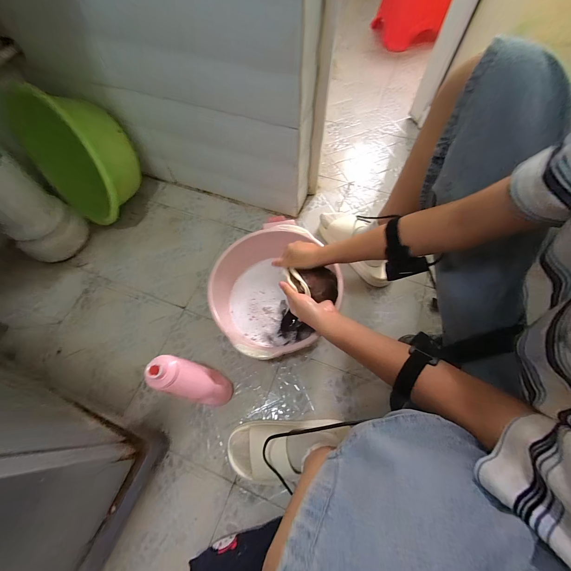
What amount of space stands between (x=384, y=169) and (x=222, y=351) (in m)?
0.86

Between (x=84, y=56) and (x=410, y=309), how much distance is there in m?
1.05

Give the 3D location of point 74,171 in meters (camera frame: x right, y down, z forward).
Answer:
(-0.712, -0.384, 0.874)

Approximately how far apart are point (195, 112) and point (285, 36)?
292 mm

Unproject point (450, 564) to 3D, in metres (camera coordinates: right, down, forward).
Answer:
(0.090, 0.152, 0.142)

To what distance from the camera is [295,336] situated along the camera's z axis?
0.63 meters

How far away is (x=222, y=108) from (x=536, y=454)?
74.8 centimetres

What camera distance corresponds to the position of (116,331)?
0.71 m

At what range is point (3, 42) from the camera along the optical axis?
67.3cm

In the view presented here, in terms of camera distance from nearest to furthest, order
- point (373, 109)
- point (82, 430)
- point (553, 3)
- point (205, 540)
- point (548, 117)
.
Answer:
point (548, 117) → point (82, 430) → point (205, 540) → point (553, 3) → point (373, 109)

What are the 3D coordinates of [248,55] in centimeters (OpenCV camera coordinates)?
(-6.8, -42.1, 47.5)

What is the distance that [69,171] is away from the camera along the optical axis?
866 millimetres

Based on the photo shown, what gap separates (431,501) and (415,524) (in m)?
0.03

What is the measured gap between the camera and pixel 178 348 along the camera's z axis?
676 millimetres

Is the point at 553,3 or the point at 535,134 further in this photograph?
the point at 553,3

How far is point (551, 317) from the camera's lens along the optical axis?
234 millimetres

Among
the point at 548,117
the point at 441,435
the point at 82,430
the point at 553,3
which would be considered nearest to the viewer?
the point at 441,435

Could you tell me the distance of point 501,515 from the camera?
18.1cm

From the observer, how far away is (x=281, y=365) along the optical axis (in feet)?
2.13

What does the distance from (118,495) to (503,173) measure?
2.687 ft

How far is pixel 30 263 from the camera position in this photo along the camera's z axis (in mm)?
798

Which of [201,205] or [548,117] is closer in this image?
[548,117]

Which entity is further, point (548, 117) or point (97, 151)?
point (97, 151)
